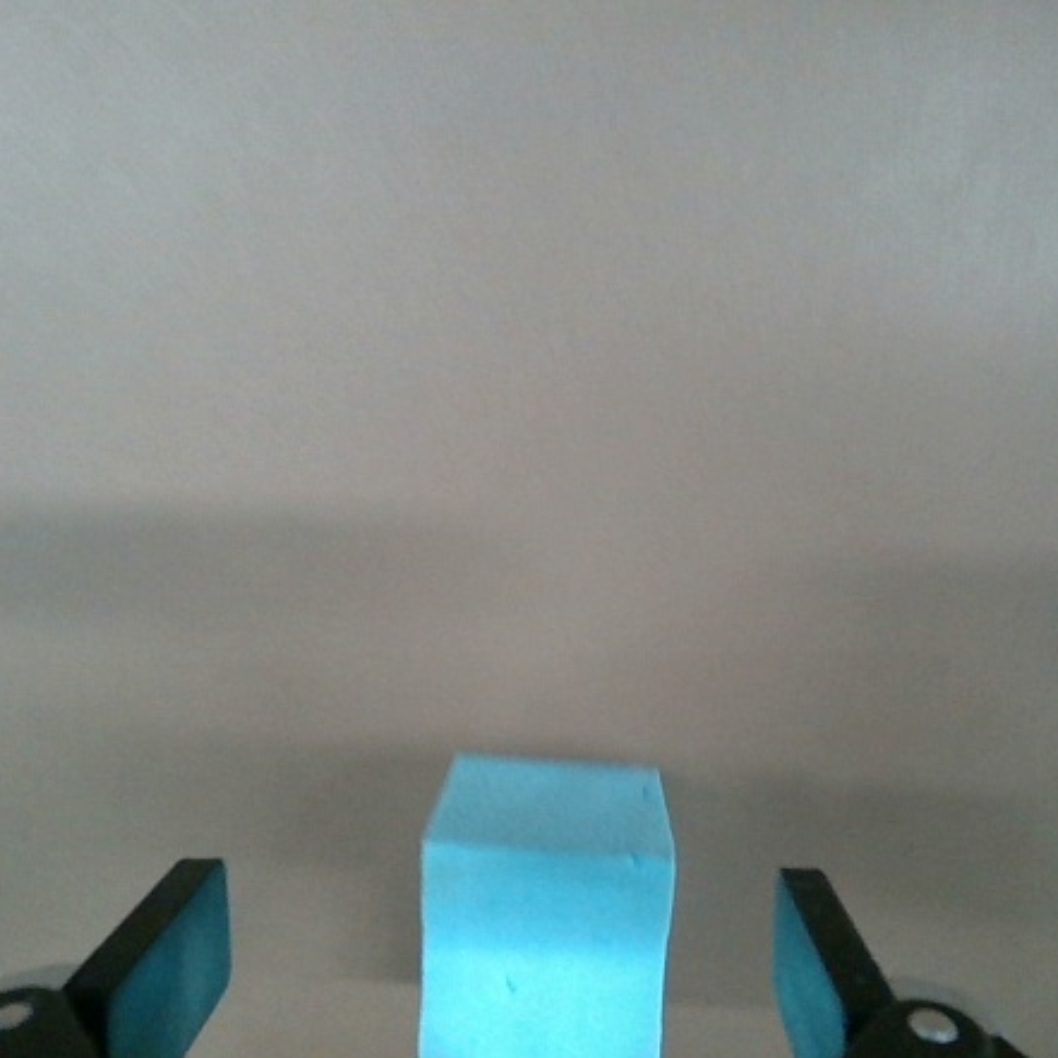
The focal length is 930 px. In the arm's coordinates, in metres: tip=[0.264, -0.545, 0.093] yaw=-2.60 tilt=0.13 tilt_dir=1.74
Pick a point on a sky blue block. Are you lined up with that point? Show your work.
Sky blue block: pixel (545, 922)
Where the gripper would land: (540, 713)
Offset right in the picture ≈ 0.004 m
Offset up in the picture ≈ -0.028 m
Picture right, in the arm's axes = (cos(yaw), sin(yaw)) = (cos(-2.60), sin(-2.60)) = (-0.857, -0.516)
Picture up, in the arm's axes = (-sin(yaw), cos(yaw)) = (0.516, -0.857)
Move = offset right × picture right + offset up × picture up = 0.004 × (-0.857, -0.516) + (-0.028) × (0.516, -0.857) = (-0.018, 0.022) m
Target = tip + move = (0.264, -0.545) + (-0.018, 0.022) = (0.246, -0.523) m
Distance to move = √((-0.018)² + 0.022²) = 0.028 m
Lined up (within 0.02 m)? 0.028 ≥ 0.02, so no
